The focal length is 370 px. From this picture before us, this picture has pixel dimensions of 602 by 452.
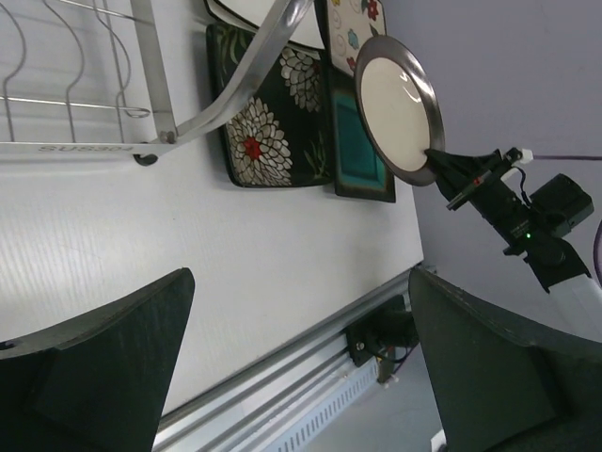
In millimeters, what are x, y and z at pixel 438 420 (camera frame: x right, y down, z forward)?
(311, 432, 839)

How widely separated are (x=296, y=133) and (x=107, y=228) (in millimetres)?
286

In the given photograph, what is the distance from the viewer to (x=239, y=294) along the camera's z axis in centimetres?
44.2

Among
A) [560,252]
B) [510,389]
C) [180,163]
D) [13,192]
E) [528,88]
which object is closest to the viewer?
[510,389]

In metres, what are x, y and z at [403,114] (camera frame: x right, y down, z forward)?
(0.156, -0.181, 0.568)

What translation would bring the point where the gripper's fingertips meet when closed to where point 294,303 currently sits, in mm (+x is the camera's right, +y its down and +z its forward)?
(-10, 83, 365)

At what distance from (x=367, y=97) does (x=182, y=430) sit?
1.506ft

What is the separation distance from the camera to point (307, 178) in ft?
1.69

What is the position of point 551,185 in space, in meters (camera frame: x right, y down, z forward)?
(0.352, -0.065, 0.517)

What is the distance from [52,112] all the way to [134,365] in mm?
298

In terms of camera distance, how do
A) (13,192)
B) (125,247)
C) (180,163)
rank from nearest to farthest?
(13,192)
(125,247)
(180,163)

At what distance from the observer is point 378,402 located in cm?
65.1

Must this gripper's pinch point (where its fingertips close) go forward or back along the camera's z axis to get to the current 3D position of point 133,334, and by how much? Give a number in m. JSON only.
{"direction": "back", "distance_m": 0.052}

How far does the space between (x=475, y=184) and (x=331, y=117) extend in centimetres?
23.8

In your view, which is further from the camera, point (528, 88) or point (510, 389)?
point (528, 88)

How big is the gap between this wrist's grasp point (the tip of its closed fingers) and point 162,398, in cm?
6.5

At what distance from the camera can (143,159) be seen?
35.6cm

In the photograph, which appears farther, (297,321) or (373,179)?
(373,179)

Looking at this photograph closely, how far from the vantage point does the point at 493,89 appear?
76.6 centimetres

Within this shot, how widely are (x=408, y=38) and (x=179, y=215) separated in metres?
0.74

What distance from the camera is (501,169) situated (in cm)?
55.5

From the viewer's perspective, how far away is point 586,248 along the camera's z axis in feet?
2.30

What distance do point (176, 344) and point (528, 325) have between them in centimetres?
10.9

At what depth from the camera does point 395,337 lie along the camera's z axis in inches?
24.18

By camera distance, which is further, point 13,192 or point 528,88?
point 528,88

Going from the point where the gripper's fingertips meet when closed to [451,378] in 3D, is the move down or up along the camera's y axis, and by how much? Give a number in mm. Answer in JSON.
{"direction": "down", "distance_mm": 25}

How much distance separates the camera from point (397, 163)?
539 mm
